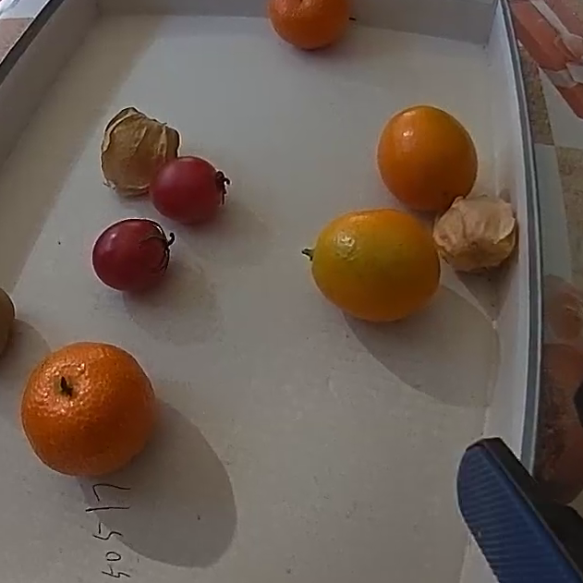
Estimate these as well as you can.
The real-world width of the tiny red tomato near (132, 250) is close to 2.4 centimeters.
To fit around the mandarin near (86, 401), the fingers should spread 3.6 centimeters.
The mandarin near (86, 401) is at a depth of 13.8 centimeters.
